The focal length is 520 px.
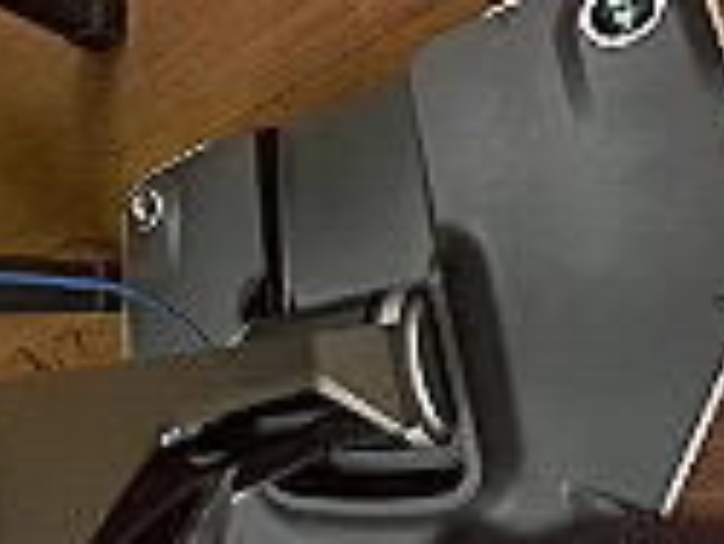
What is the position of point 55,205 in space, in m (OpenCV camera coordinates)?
(-0.642, -0.140, 1.044)

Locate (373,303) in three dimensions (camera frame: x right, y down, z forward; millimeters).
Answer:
(9, 25, 414)

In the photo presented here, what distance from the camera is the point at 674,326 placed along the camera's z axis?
1.245ft

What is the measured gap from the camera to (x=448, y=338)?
0.406 m

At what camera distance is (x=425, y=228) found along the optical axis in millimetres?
500

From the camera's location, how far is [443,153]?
1.551ft

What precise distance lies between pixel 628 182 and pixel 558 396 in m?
0.168

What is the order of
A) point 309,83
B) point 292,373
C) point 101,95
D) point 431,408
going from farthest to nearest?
point 101,95 → point 309,83 → point 431,408 → point 292,373

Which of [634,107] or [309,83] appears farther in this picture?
[309,83]

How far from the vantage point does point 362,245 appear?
0.536 metres

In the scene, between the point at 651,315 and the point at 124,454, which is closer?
the point at 124,454

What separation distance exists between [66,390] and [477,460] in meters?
0.315

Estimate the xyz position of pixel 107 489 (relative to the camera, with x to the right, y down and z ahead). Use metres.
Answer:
(-0.084, 0.072, 0.165)

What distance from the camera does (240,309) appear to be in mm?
555

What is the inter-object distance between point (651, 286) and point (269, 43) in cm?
64.2

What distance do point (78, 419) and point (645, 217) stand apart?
1.277 ft

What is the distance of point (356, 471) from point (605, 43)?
421mm

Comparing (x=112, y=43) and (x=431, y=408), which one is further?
(x=112, y=43)

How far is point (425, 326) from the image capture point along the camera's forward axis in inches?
15.72

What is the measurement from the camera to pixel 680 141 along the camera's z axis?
39.6 centimetres

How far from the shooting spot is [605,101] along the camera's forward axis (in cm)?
42.2

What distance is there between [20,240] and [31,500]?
115.2cm

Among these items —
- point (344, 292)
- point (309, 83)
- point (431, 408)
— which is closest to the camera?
point (431, 408)
